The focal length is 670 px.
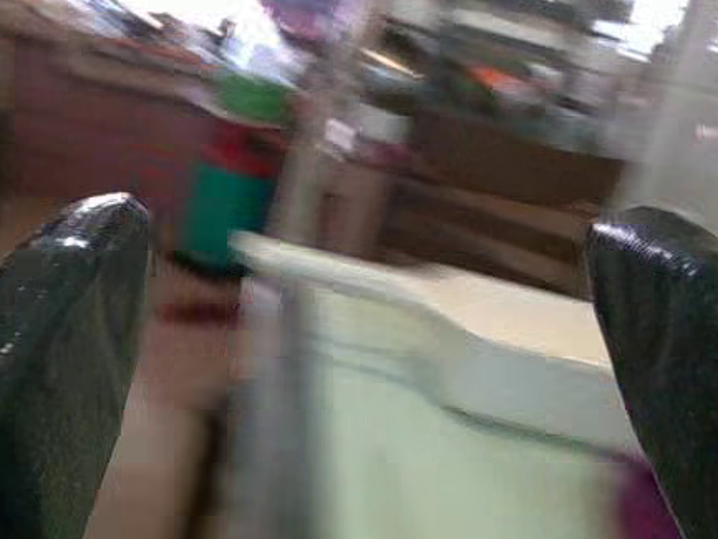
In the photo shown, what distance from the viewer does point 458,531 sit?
0.966 feet

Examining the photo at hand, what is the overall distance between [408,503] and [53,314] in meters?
0.262

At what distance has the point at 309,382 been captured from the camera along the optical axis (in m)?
0.381

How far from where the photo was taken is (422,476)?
324mm

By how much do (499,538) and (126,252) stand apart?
0.256 meters

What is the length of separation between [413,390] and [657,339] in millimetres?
318

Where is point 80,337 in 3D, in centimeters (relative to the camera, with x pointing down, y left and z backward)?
(0.7, 2.9, -7.0)

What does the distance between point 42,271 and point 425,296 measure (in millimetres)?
350

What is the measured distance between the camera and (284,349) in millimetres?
451

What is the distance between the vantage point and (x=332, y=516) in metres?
0.284

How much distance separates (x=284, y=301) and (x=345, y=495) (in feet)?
0.723

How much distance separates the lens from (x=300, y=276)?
0.418 meters

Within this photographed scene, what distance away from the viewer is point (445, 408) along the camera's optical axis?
1.264ft

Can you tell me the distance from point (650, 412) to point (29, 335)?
0.236 feet

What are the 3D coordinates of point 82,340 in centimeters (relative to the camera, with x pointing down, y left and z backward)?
(0.7, 2.9, -7.1)

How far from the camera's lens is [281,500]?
12.26 inches

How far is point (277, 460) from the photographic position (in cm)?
34.2

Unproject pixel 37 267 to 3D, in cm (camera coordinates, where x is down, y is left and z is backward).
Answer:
(0.0, 3.4, -7.0)
